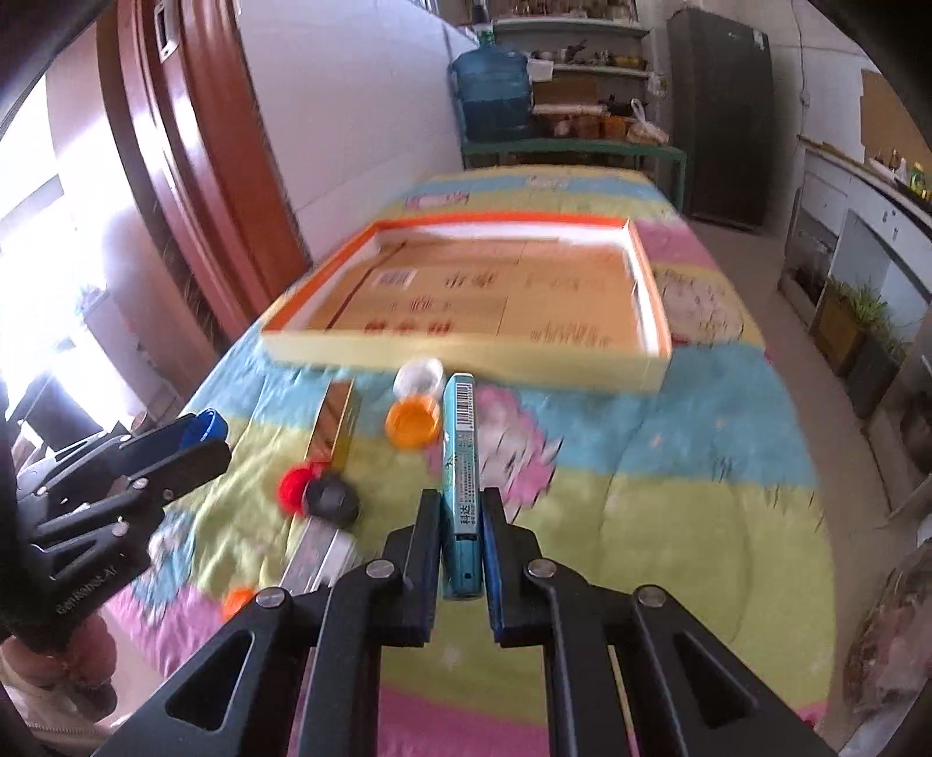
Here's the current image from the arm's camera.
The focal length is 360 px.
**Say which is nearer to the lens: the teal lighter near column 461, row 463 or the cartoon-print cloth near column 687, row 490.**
teal lighter

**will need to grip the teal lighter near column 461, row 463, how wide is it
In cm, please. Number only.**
1.3

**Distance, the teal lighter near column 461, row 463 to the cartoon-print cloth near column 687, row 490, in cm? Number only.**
12.3

